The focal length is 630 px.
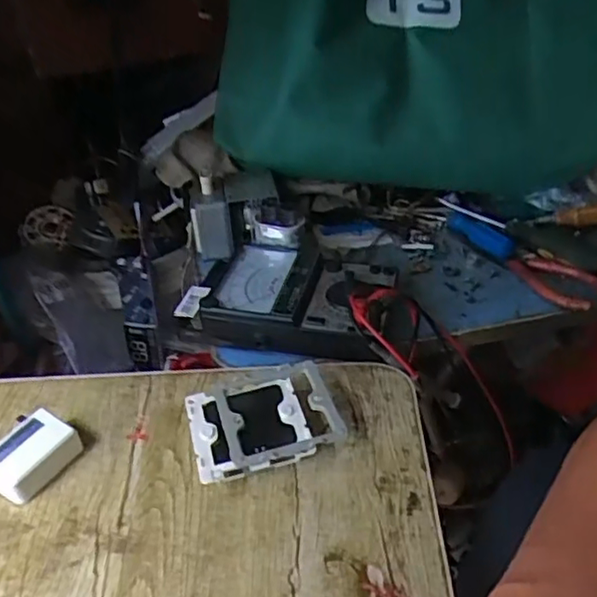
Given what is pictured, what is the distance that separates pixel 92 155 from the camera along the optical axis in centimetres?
94.7

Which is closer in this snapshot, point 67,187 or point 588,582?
point 588,582

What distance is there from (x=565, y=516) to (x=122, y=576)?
0.276m

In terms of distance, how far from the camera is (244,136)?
0.748 meters

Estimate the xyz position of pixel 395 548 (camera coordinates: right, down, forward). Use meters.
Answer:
(0.063, 0.163, 0.408)

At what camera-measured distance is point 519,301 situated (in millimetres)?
612

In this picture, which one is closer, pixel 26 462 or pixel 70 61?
pixel 26 462

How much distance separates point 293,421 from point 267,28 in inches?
14.83

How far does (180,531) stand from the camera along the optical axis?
0.430 meters

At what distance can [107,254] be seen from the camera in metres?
0.865

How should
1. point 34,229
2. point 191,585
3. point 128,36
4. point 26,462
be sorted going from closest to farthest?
point 191,585, point 26,462, point 128,36, point 34,229

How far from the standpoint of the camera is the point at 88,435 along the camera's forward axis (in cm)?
50.7

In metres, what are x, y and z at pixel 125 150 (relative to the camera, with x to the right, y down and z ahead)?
(-0.211, -0.181, 0.768)

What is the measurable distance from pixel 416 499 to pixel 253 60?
0.454m

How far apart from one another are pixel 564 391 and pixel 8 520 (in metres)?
0.789

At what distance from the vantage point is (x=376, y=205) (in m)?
0.751

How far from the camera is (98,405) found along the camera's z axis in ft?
1.739

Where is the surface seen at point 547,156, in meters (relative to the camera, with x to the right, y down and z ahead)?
(0.360, -0.206, 0.909)

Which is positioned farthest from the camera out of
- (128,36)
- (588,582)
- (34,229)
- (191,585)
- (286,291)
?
(34,229)

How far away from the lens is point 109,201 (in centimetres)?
91.8

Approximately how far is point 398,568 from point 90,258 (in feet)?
2.071

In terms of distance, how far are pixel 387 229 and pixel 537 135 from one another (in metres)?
0.287

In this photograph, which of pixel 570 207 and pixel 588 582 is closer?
pixel 588 582
